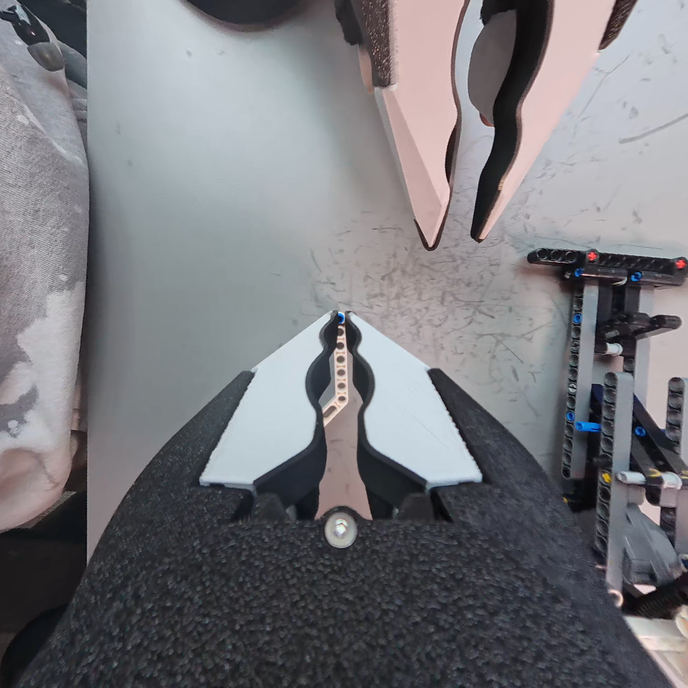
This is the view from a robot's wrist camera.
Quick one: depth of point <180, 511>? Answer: ~5.8 centimeters.
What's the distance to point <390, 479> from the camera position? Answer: ~6.9 centimeters.
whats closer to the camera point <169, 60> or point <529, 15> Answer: Point <529, 15>.
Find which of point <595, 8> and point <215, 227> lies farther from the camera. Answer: Point <215, 227>.
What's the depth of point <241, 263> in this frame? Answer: ~16.8 centimeters.
